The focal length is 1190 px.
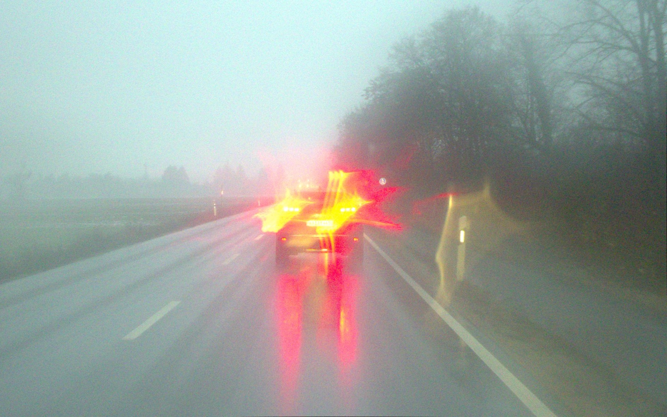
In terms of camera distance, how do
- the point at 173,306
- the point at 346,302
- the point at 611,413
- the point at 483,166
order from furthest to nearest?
the point at 483,166 > the point at 346,302 > the point at 173,306 > the point at 611,413

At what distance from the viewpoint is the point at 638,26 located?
3922 centimetres

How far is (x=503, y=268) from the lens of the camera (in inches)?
769

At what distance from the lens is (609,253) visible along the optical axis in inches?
996

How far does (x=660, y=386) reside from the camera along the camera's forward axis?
34.2 feet

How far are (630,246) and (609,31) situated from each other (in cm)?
1641

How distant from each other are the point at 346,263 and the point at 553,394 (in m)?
13.5

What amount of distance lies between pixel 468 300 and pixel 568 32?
71.8 ft

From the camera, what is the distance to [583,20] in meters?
39.5

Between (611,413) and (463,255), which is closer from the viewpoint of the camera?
(611,413)

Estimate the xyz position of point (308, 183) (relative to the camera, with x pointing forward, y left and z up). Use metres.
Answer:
(22.68, 0.44, 0.39)

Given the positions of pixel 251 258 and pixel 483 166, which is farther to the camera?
pixel 483 166

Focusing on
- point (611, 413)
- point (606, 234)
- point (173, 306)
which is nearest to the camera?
point (611, 413)

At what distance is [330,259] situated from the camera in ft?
74.2

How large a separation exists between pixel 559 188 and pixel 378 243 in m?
14.4

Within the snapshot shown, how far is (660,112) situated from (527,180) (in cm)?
1520

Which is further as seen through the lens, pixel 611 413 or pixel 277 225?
pixel 277 225

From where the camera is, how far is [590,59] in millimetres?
38657

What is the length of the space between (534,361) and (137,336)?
4.03 metres

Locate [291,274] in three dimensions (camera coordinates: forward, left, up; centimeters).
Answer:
(2260, 76, -132)

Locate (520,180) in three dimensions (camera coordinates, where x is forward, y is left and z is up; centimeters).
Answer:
(3934, -624, 78)

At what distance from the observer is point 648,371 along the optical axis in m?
11.0

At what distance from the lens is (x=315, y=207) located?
74.1 ft
